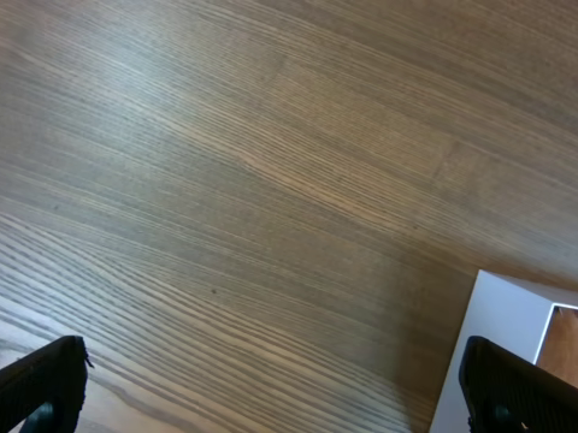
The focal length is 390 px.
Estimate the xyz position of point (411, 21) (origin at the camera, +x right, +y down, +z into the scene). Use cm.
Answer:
(10.3, -16.6, 33.2)

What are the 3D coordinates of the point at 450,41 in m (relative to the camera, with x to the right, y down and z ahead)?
(0.138, -0.150, 0.337)

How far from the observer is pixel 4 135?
31.8 cm

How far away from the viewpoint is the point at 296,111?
1.094 feet

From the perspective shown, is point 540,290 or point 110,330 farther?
point 110,330

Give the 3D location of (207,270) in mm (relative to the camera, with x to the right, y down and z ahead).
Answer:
(-72, 47, 343)

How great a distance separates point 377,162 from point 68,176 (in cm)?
26.6

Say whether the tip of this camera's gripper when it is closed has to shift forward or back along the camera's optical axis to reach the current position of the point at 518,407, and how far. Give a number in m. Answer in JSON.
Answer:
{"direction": "back", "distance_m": 0.020}

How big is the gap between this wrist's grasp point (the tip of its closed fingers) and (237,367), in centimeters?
28.3

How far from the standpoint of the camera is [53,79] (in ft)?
1.038

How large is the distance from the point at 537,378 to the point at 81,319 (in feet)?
1.178

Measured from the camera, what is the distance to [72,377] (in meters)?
0.088

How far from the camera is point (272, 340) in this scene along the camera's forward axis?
1.164 feet

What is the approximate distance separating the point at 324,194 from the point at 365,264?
0.073 metres

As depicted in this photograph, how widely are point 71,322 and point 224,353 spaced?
0.455 ft

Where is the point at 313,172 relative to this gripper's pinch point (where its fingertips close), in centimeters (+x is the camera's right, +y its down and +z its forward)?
(2.5, -7.2, 24.5)

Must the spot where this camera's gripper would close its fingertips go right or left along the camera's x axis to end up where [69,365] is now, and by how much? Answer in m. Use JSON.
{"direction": "left", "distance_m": 0.046}

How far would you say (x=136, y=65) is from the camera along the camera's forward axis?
320 mm

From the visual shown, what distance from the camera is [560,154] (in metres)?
0.355

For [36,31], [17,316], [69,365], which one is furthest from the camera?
[17,316]

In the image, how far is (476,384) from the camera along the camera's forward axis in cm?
9.0

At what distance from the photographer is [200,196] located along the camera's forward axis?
335 millimetres

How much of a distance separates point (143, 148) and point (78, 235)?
0.095m

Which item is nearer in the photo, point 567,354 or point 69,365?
point 69,365

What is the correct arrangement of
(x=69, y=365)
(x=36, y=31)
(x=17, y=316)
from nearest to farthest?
(x=69, y=365), (x=36, y=31), (x=17, y=316)

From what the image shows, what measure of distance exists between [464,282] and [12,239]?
1.322 feet
